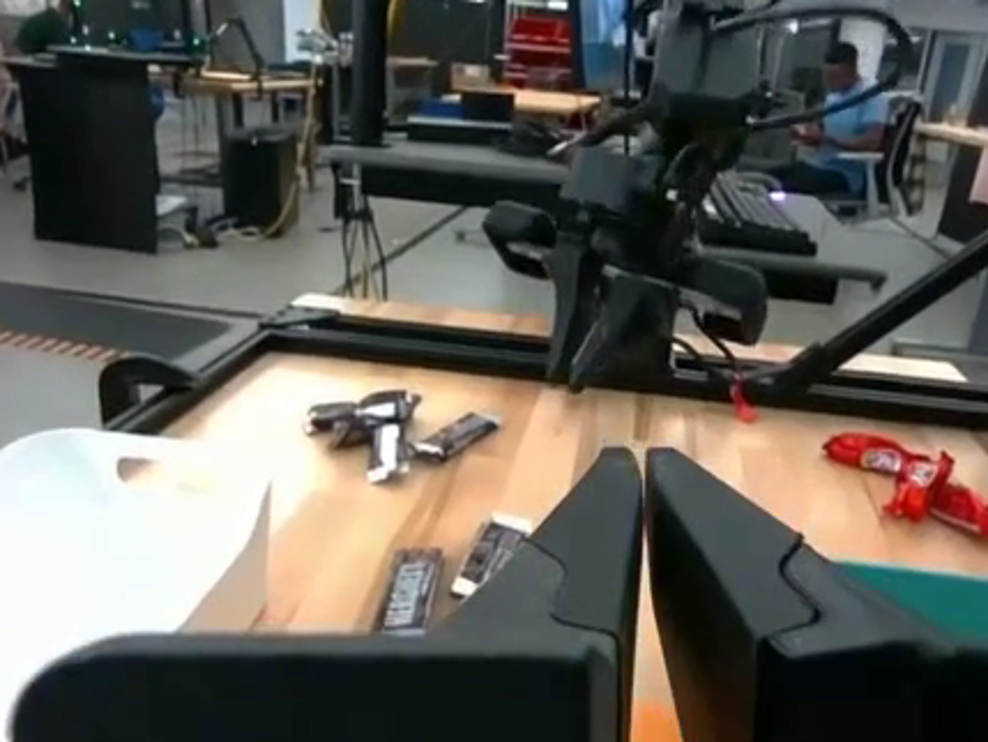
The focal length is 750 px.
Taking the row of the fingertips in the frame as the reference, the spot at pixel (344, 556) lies below it.
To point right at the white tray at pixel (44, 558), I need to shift 11.7 in left and 7.4 in down.
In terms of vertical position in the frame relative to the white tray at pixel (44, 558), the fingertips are further up.
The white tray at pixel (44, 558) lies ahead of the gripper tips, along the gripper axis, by 9.4 in.
